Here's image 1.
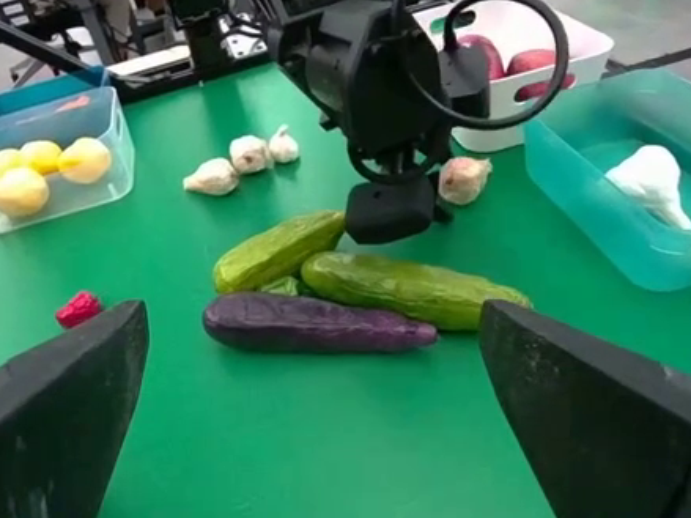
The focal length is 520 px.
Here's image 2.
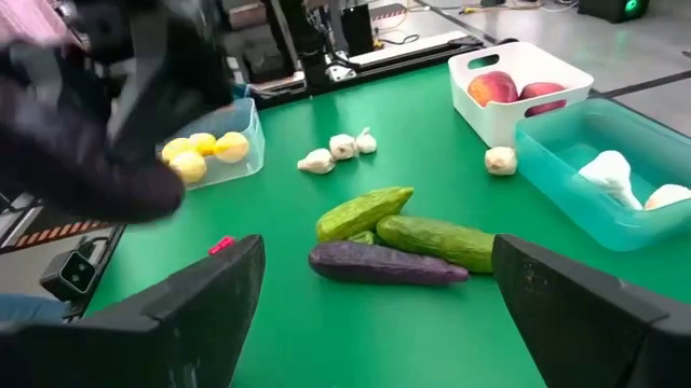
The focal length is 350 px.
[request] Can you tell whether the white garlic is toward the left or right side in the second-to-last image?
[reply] left
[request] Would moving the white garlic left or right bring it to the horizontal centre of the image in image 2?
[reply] left
